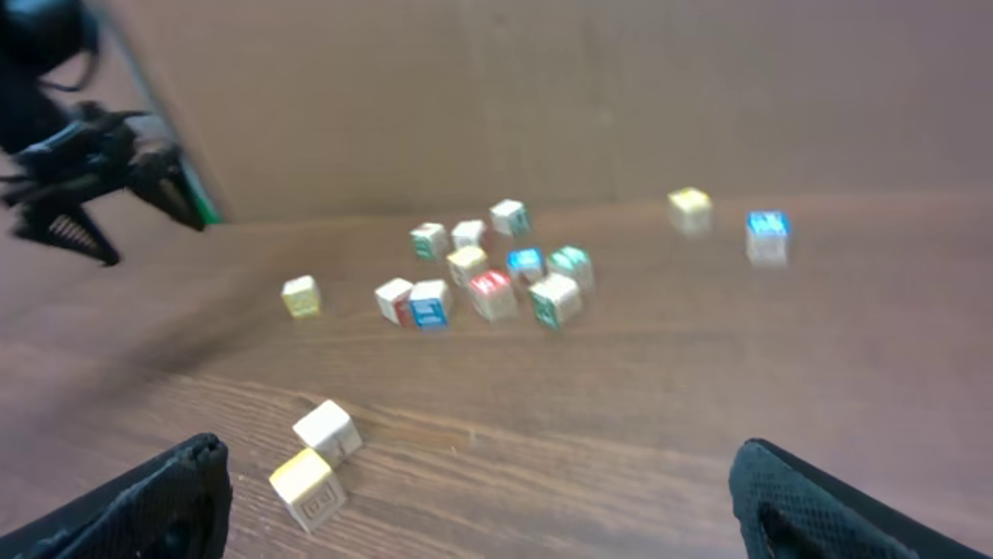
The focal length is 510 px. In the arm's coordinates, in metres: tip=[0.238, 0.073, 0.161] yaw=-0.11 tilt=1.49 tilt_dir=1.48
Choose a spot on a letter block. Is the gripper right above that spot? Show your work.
Letter block: pixel (481, 283)
Going straight down, the gripper lands: below the picture
Offset right in the picture ~ -0.043 m
Offset up in the picture ~ 0.326 m
Picture right, in the arm's axes = (cos(yaw), sin(yaw)) = (cos(-0.11), sin(-0.11)) = (0.994, -0.110)
Picture up, in the arm's axes = (-sin(yaw), cos(yaw)) = (0.110, 0.994)
Move = offset right * picture right + offset up * picture up = -0.043 * (0.994, -0.110) + 0.326 * (0.110, 0.994) = (-0.007, 0.329) m
New position = tip + move = (0.238, 0.073) + (-0.007, 0.329) = (0.231, 0.402) m
Length of the move = sqrt((-0.007)**2 + 0.329**2) = 0.329 m
Lined up (within 0.02 m)? 0.329 >= 0.02, so no
